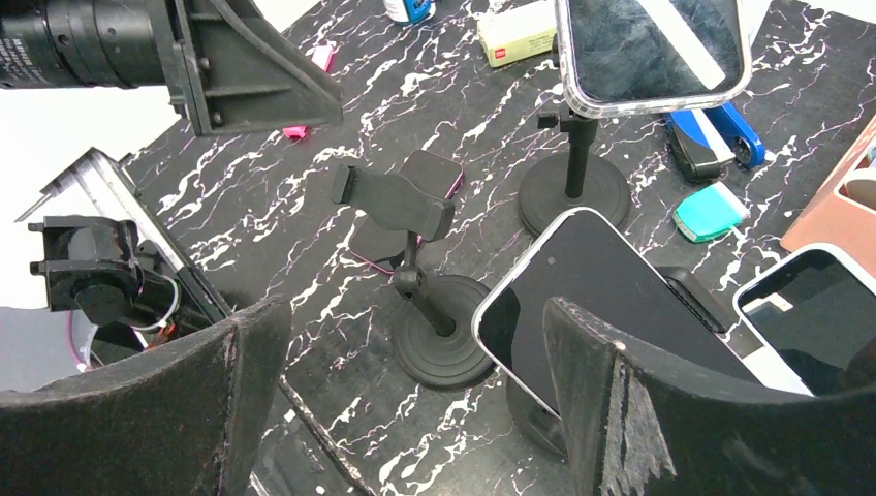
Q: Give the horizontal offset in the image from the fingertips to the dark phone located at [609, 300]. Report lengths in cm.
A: right by 7.7cm
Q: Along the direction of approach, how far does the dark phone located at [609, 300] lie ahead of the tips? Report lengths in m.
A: 0.017m
